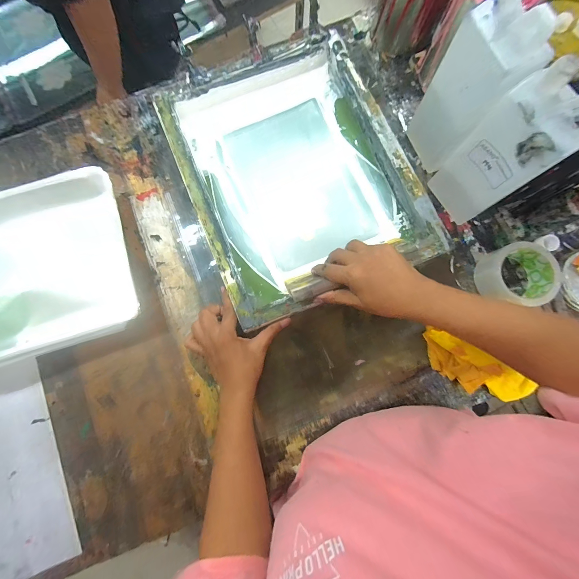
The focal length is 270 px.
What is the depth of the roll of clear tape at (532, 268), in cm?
42.0
